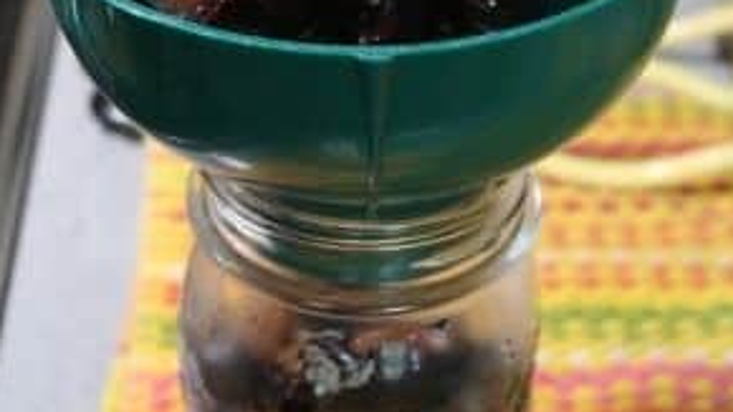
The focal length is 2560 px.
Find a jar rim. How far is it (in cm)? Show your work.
Position in the image: (365, 243)
Edges: (198, 236), (532, 243)
Span in the image = √((532 − 198)² + (243 − 236)²) = 334 px
Real span ≈ 8.1 cm
Depth = focal length × real span ÷ span in the image = 2560 × 8.1 ÷ 334 = 62.1 cm
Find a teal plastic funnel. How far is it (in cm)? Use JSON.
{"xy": [448, 82], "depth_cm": 54.3}
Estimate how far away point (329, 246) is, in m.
0.61
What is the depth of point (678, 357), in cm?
72.9
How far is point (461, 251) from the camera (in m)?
0.62
